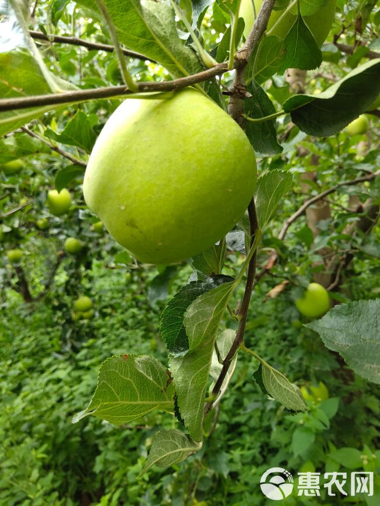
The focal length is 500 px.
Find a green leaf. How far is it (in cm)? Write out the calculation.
Position in the image: (198, 355)
Endpoints: (191, 436), (212, 289)
Apparent size = sqrt((212 - 191)^2 + (436 - 289)^2) = 148 px
True size: about 7.2 cm
Distance from the camera = focal length * true size / apparent size = 500 * 7.2 / 148 = 24.3 cm
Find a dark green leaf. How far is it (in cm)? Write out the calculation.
Position in the image: (263, 128)
Endpoints: (252, 81), (268, 154)
Apparent size = sqrt((268 - 252)^2 + (154 - 81)^2) = 75 px
True size: about 4.3 cm
Distance from the camera = focal length * true size / apparent size = 500 * 4.3 / 75 = 28.7 cm
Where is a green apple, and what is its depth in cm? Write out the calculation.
Position in the image: (171, 175)
Endpoints: (116, 238), (225, 112)
Apparent size = sqrt((225 - 116)^2 + (238 - 112)^2) = 167 px
True size: about 7.2 cm
Distance from the camera = focal length * true size / apparent size = 500 * 7.2 / 167 = 21.6 cm
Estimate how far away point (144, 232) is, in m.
0.22
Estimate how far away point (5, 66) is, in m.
0.20
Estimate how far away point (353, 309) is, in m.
0.25
